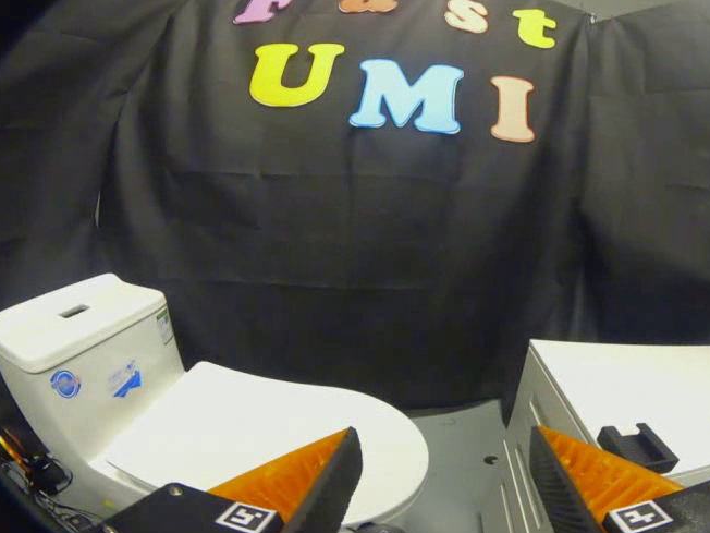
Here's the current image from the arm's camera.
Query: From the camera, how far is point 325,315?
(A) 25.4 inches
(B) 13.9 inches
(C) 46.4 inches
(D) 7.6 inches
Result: C
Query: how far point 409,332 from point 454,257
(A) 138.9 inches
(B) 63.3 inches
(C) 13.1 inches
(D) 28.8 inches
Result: C
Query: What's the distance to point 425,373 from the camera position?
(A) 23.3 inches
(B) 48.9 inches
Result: B
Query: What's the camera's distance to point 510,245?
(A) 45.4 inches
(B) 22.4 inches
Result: A
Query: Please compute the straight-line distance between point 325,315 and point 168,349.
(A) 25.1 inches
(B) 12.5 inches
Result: A
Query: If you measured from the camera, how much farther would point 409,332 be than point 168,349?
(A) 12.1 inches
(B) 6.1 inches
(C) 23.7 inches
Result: C
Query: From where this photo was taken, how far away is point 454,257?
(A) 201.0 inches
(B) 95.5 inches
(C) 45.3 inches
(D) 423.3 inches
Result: C
